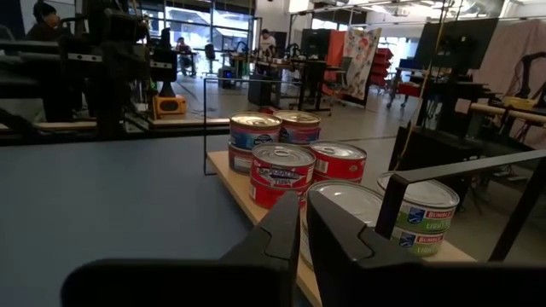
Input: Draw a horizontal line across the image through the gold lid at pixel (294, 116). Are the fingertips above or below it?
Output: The fingertips appear below the gold lid at pixel (294, 116) in the image.
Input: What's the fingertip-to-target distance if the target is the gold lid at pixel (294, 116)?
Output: About 40.3 centimeters straight-line.
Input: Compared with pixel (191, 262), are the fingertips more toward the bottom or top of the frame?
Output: The fingertips are nearer the top of the frame than pixel (191, 262).
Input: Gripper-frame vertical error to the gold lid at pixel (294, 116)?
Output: The gripper should go 5.4 centimeters down.
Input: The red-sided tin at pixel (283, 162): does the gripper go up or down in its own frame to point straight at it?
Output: Shift down.
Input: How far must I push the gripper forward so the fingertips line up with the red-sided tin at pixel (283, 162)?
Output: 22.0 centimeters forward.
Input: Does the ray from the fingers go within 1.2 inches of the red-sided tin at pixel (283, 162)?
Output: No
